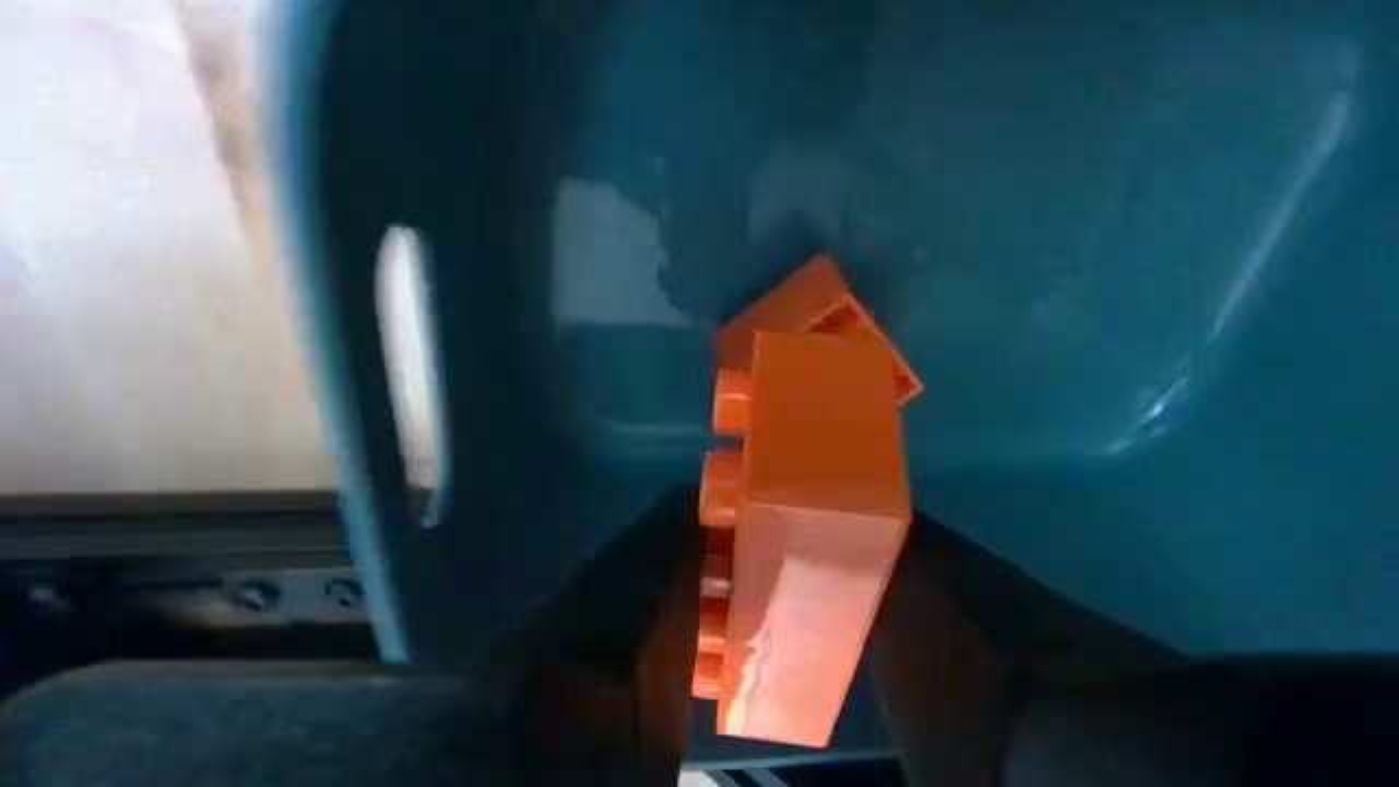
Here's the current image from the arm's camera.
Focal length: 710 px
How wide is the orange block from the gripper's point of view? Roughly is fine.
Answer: About 0.02 meters.
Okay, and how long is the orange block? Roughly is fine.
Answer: 0.06 meters end to end.
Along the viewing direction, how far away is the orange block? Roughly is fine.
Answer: 0.08 meters from the camera.
